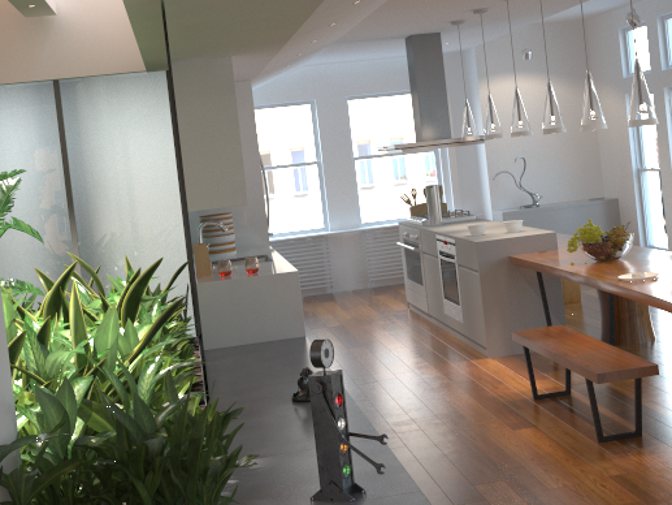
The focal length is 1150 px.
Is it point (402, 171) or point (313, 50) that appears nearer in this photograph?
point (313, 50)

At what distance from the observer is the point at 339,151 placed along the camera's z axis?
42.1 feet

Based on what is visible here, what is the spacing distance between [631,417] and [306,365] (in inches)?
73.0

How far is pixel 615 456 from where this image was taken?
5471 millimetres

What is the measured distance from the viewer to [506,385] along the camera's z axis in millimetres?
7237

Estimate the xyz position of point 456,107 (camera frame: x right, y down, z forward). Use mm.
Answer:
(1363, -1634, 12872)

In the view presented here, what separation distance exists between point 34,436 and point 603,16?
963cm

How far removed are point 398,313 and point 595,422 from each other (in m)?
5.18

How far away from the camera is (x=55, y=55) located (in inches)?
314

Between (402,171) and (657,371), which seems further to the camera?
(402,171)

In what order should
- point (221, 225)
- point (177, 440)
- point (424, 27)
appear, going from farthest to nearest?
point (424, 27) > point (221, 225) > point (177, 440)

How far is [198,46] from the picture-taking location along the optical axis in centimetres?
669

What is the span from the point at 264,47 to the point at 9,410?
12.2ft

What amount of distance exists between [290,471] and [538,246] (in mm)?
4075

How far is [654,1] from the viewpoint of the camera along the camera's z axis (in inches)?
422

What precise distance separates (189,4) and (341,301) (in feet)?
24.3

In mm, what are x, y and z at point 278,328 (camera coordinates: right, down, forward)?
(-376, 501, 7729)

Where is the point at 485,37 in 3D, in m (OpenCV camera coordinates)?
(1.47, -2.12, 11.21)

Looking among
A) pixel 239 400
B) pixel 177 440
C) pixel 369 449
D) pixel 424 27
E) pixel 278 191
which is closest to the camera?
pixel 177 440

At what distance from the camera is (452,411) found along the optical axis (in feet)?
22.1

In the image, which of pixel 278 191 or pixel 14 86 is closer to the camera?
pixel 14 86

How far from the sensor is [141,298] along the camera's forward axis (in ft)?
21.5

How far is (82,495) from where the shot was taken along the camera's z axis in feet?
13.0
